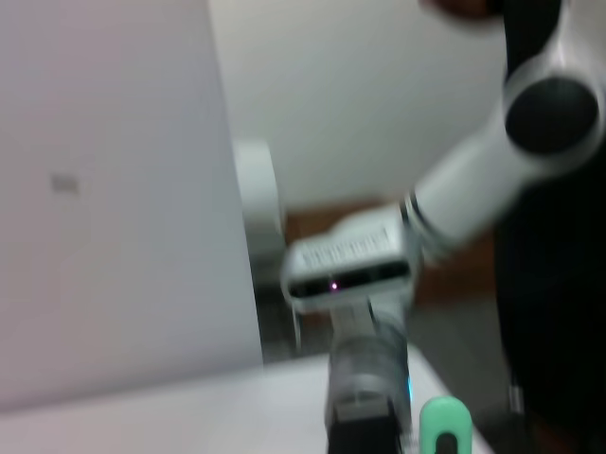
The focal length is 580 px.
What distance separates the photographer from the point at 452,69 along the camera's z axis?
1946 millimetres

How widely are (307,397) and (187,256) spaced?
0.812 feet

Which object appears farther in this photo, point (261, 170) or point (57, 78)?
point (261, 170)

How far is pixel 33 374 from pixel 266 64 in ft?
4.204

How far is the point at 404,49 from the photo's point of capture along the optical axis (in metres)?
1.888

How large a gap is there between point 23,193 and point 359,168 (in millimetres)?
1408

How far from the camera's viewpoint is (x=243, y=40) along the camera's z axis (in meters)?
1.756

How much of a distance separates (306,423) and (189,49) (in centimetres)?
43.8

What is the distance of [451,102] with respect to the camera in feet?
6.498

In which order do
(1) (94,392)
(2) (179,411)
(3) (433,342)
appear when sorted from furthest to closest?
(3) (433,342) > (1) (94,392) > (2) (179,411)

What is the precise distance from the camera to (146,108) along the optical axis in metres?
0.685

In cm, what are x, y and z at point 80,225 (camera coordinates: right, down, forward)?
(-26.3, -0.5, 70.7)

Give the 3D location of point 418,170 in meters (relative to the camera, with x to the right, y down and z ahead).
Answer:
(0.427, -0.208, 2.031)

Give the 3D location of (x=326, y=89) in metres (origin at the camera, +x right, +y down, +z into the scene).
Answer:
(0.096, -0.453, 1.860)

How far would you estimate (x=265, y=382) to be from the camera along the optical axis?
66.3 centimetres

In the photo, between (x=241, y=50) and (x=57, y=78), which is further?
(x=241, y=50)

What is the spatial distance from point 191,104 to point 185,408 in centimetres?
35.3

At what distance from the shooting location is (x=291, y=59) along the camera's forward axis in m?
1.805

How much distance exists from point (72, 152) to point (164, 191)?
0.113m

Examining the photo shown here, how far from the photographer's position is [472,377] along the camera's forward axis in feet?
5.108

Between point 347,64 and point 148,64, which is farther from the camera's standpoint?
point 347,64

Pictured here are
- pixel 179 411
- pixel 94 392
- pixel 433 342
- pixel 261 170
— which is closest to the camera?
pixel 179 411

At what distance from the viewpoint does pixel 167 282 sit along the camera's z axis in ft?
2.478
